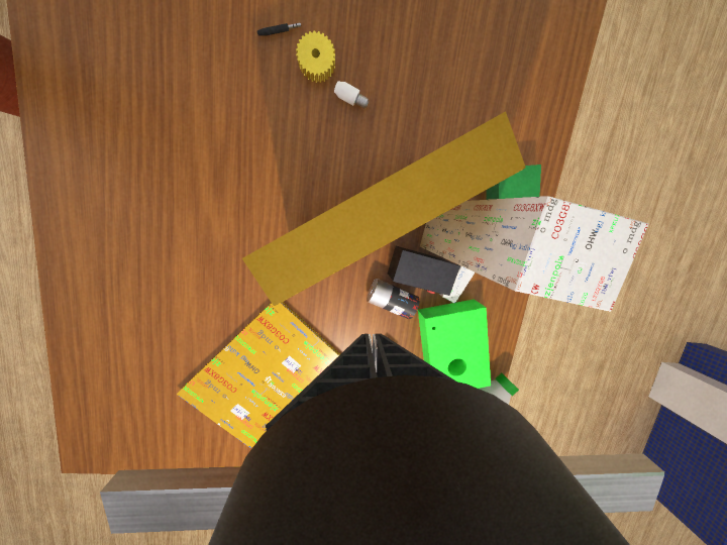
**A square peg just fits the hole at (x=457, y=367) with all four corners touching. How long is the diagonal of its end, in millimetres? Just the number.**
26

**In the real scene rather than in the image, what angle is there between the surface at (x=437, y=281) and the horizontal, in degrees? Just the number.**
0

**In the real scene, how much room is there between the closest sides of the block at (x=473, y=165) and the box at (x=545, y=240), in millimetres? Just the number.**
15

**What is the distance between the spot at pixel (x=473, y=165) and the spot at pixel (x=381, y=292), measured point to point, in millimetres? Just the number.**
198

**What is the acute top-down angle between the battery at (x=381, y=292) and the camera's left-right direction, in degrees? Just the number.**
25

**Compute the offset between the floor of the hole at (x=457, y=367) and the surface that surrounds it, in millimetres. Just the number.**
31

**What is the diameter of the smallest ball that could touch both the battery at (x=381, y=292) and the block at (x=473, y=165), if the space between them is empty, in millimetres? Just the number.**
65

